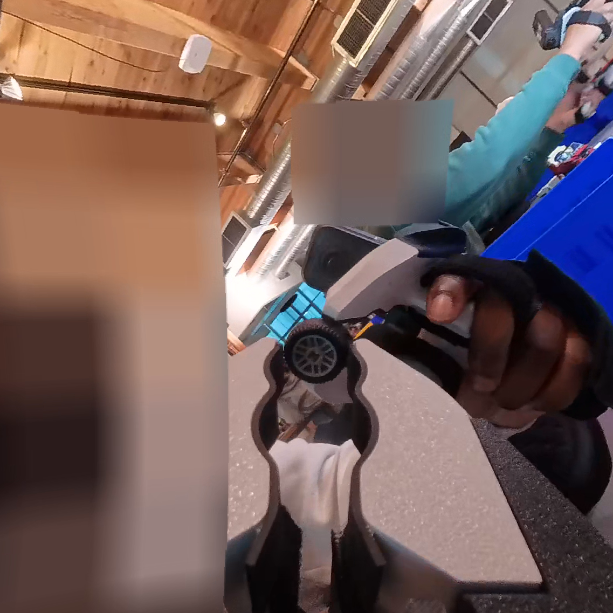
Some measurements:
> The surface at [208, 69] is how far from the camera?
That's 438.0cm.
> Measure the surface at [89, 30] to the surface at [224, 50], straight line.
Roughly 129.3cm.
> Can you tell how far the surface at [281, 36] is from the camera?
The surface at [281, 36] sits about 484.6cm away.
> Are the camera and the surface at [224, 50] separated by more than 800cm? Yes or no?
No.
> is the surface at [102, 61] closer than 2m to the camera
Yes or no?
No.
